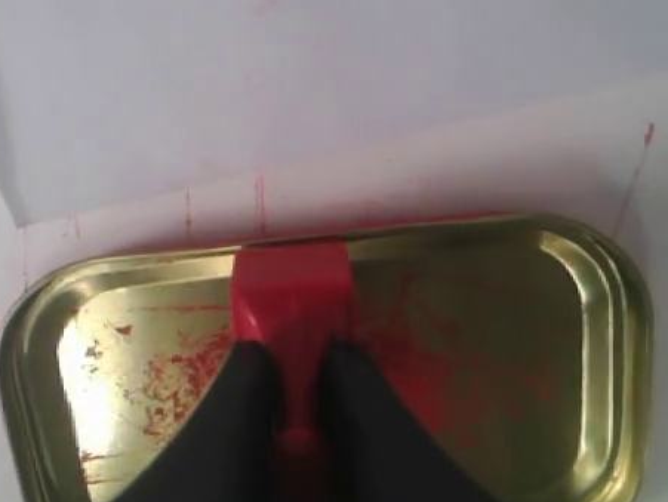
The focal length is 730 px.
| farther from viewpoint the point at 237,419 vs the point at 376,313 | the point at 376,313 |
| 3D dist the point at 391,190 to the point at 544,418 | 0.062 m |
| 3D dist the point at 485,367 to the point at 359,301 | 0.032 m |
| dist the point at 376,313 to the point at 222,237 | 0.036 m |
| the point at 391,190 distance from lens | 0.150 m |
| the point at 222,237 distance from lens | 0.151 m |
